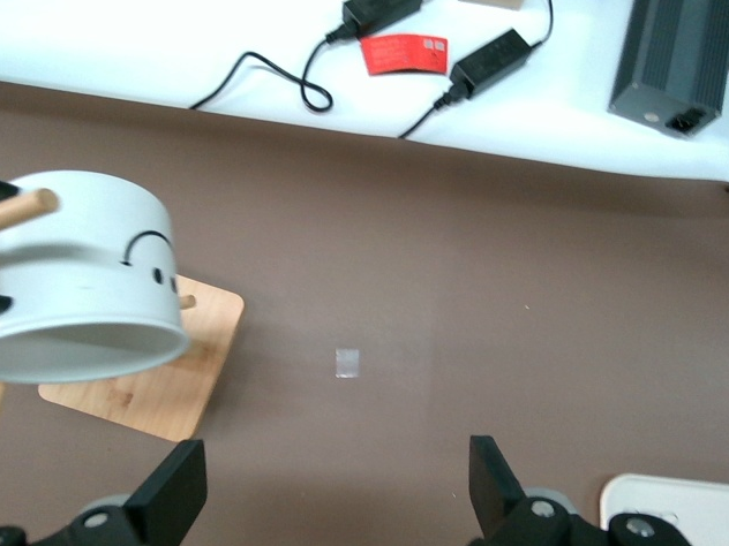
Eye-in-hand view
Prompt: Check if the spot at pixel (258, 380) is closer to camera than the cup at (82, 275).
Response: Nope.

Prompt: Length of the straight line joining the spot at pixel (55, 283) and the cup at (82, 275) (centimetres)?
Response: 1.0 centimetres.

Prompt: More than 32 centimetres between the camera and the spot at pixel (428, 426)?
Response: Yep.

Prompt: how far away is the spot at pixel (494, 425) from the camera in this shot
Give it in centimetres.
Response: 47.2 centimetres.

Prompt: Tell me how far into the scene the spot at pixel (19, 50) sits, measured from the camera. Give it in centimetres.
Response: 56.2 centimetres.

